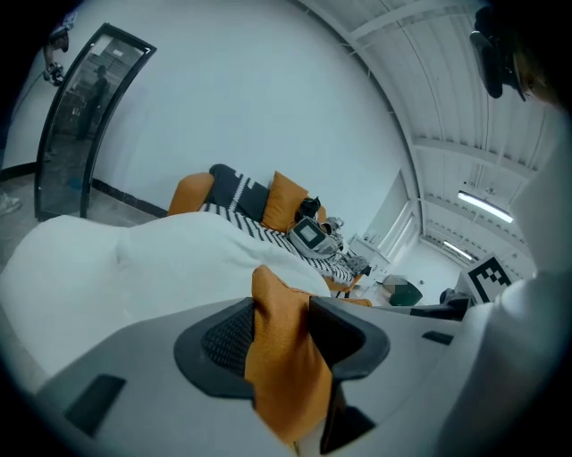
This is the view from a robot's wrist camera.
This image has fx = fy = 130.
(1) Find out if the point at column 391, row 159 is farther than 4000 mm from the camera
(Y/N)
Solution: N.
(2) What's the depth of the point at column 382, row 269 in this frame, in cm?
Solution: Approximately 213.9 cm.
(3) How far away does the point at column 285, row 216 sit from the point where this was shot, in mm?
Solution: Approximately 1091 mm.
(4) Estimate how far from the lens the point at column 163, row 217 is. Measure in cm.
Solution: Approximately 94.9 cm.
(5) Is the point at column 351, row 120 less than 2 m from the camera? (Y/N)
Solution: Y.
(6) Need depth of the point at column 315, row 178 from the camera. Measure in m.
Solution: Approximately 1.371 m.
